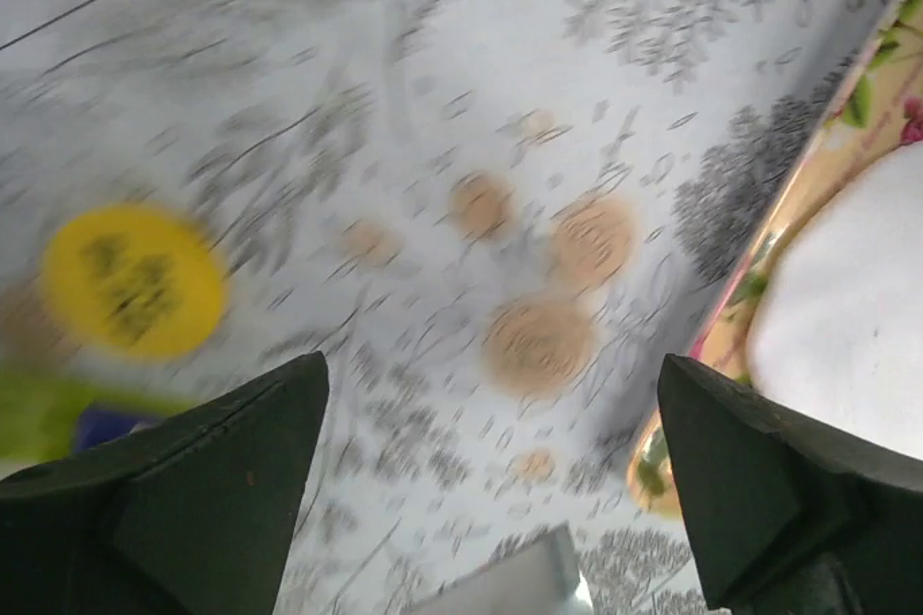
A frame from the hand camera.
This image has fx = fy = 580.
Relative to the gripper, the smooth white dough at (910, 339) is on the right.
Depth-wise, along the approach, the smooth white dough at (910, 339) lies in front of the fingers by 4 centimetres.
